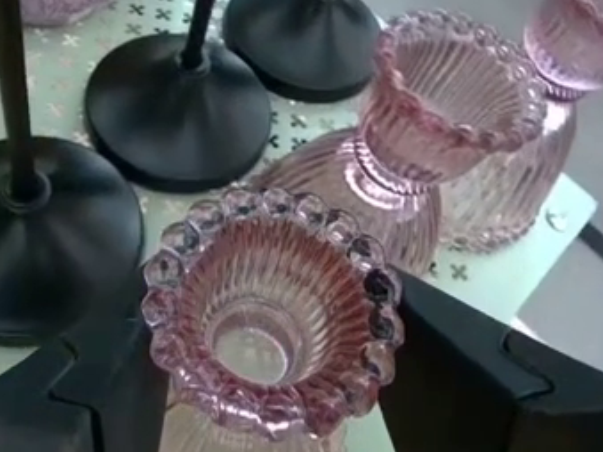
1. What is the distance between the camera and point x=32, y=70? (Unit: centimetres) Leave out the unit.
19.4
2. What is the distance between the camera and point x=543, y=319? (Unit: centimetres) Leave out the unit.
139.3
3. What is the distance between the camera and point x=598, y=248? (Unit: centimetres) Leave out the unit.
156.1
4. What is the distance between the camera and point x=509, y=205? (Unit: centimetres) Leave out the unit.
20.4
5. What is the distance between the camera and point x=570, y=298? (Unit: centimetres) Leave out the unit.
145.4
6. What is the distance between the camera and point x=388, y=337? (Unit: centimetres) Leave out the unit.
8.6
